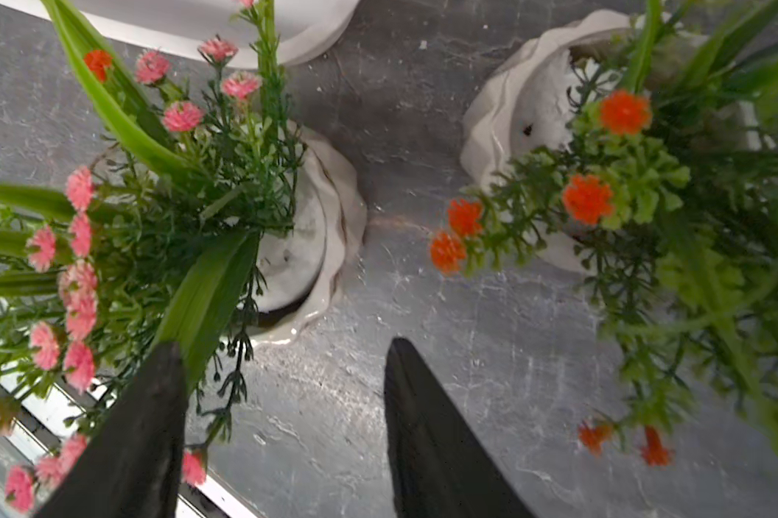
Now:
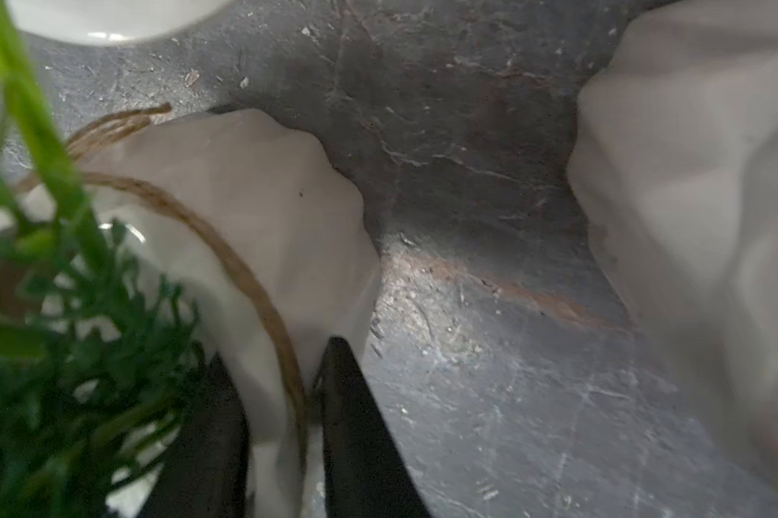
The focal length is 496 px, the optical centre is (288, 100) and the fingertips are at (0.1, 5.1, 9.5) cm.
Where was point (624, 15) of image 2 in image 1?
[481, 80]
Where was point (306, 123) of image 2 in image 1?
[319, 141]
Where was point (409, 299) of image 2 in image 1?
[382, 241]
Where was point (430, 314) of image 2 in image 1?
[393, 250]
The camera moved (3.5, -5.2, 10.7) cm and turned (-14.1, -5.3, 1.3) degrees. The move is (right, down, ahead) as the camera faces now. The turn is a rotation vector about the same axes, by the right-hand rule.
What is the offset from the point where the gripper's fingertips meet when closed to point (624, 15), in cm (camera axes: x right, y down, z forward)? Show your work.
In image 1: (481, 80)
Lens distortion: small
With the camera's turn undone = (481, 80) rotated by (14.1, 5.3, -1.3) degrees = (544, -55)
Disparity in x = 544 - 624 = -80 px
Pixels from centre = 544 - 288 = 256 px
Depth = (focal length × move right - pixels from centre × move ahead) / disparity = (496 × 3.5 - 256 × 10.7) / (-80) = (1736 - 2739.2) / (-80) = -1003.2 / (-80) = 12.5 cm
Right of the camera = (x - centre x) × depth / focal length = (624 - 288) × 12.5 / 496 = 8.5 cm
Down from the camera = (y - centre y) × depth / focal length = (15 - 100) × 12.5 / 496 = -2.1 cm
From the fingertips = (right, down, depth) - fingertips = (8.5, -2.1, 12.5) - (0.1, 5.1, 9.5) = (8.4, -7.2, 3.0) cm
Between the fingers? no
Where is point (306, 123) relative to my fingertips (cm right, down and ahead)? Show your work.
In image 1: (319, 141)
Lens distortion: small
With the camera's turn undone = (319, 141) rotated by (14.1, 5.3, -1.3) degrees = (366, 17)
Disparity in y = 17 - 123 = -106 px
Pixels from centre = 17 - 100 = -83 px
Depth = (focal length × move down - pixels from centre × move ahead) / disparity = (496 × (-5.2) - (-83) × 10.7) / (-106) = (-2579.2 - (-888.1)) / (-106) = -1691.1 / (-106) = 16.0 cm
Right of the camera = (x - centre x) × depth / focal length = (306 - 288) × 16.0 / 496 = 0.6 cm
Down from the camera = (y - centre y) × depth / focal length = (123 - 100) × 16.0 / 496 = 0.7 cm
From the fingertips = (right, down, depth) - fingertips = (0.6, 0.7, 16.0) - (0.1, 5.1, 9.5) = (0.5, -4.4, 6.5) cm
Between the fingers? no
